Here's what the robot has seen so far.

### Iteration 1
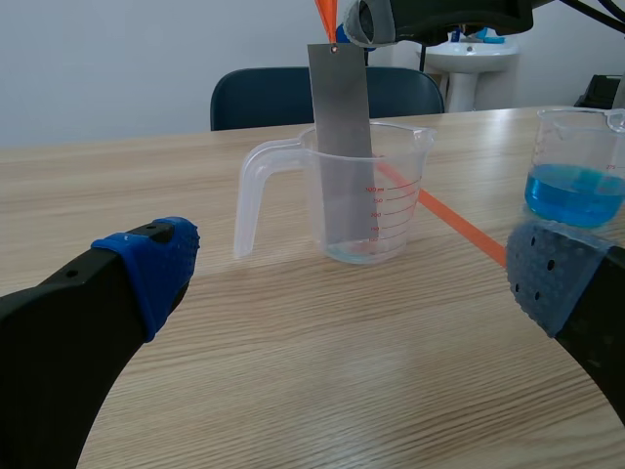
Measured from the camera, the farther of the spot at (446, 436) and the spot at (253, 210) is the spot at (253, 210).
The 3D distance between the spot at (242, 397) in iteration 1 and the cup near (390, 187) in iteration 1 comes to 15 centimeters.
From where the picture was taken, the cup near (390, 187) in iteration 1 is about 24 centimeters away.

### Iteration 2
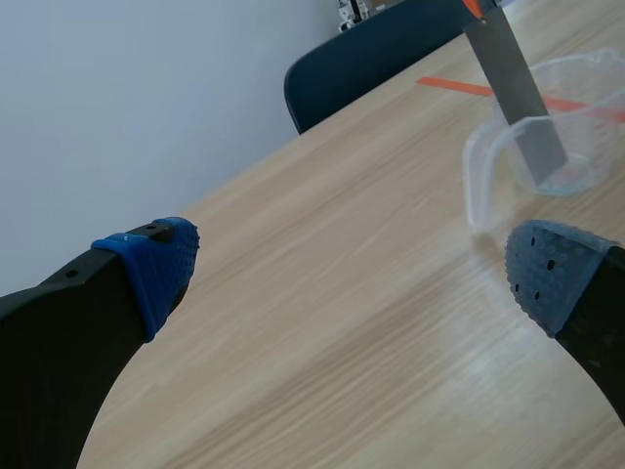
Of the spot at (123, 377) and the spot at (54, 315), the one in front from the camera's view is the spot at (54, 315).
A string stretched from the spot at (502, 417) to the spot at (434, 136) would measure 35 centimeters.
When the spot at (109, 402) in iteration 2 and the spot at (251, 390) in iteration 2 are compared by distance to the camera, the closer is the spot at (251, 390) in iteration 2.
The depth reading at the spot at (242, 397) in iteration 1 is 18 centimeters.
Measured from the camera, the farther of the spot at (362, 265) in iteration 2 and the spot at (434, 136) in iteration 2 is the spot at (434, 136) in iteration 2.
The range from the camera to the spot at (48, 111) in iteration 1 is 101 centimeters.
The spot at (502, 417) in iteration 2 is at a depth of 22 centimeters.
